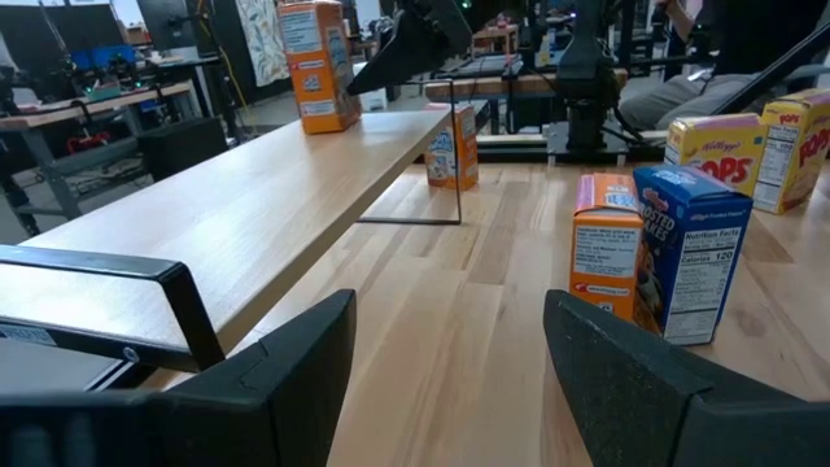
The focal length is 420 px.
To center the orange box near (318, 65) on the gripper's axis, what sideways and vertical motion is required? left by 10.7 centimetres and up by 7.3 centimetres
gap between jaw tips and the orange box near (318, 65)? 36.4 centimetres
